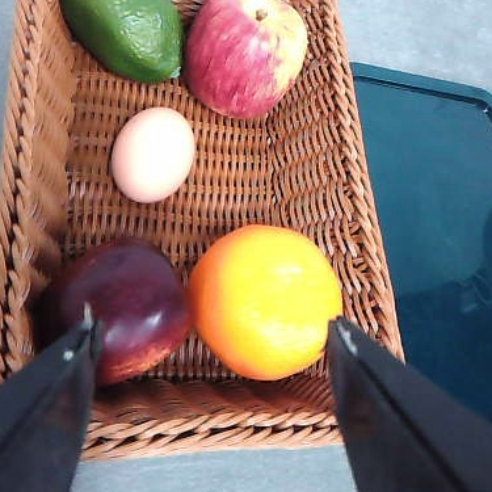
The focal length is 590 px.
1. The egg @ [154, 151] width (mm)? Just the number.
42
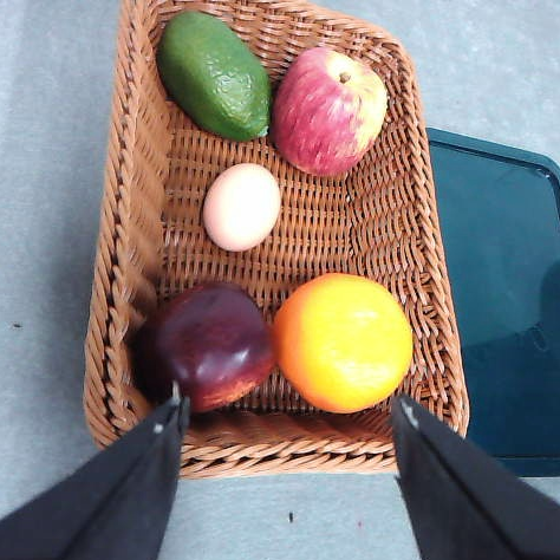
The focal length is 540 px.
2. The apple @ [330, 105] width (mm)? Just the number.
67
